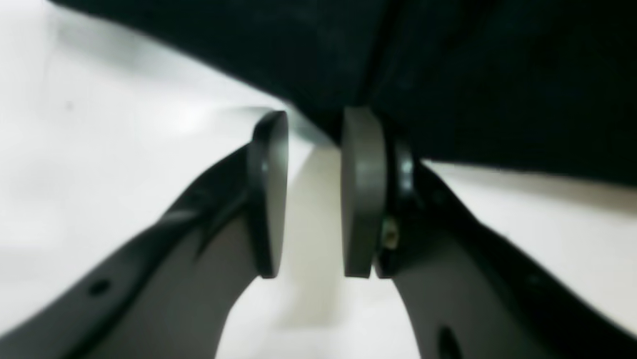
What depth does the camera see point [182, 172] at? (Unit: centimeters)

I'd estimate 12.7cm.

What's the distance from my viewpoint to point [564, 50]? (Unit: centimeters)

10.8cm from the camera.

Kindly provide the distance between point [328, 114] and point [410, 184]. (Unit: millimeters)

Best guess: 42mm.

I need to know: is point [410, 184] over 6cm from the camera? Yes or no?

Yes.

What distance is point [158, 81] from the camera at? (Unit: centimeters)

Roughly 11.5cm.

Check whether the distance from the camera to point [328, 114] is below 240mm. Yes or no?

Yes.

